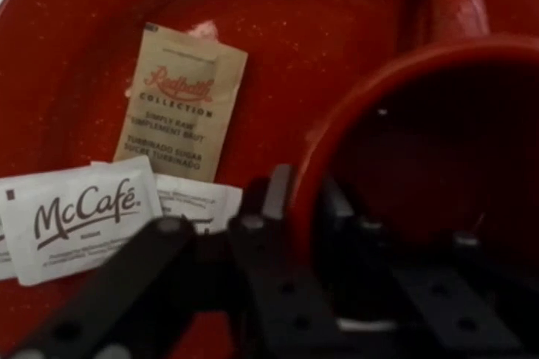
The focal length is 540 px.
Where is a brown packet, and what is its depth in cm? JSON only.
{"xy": [182, 104], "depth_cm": 22.0}
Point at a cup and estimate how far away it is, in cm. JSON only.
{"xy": [502, 52], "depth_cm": 12.2}
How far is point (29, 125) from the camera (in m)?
0.23
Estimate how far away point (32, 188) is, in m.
0.23
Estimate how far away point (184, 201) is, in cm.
22.5
